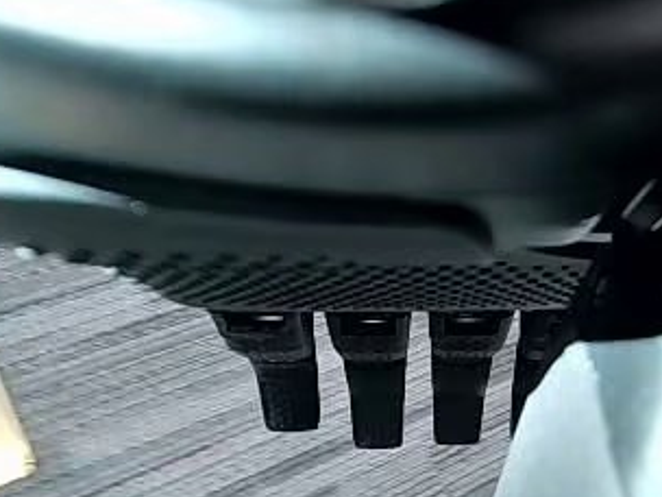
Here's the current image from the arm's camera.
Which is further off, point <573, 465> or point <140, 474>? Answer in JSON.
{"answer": "point <140, 474>"}

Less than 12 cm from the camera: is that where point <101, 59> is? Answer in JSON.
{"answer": true}

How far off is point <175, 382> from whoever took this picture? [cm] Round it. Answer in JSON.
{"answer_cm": 62}

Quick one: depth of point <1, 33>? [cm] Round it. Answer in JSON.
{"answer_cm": 6}

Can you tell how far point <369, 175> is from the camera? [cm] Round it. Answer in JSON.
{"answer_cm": 6}

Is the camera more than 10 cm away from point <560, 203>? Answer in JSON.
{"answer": false}

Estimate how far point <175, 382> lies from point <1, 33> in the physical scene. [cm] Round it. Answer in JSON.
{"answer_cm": 59}

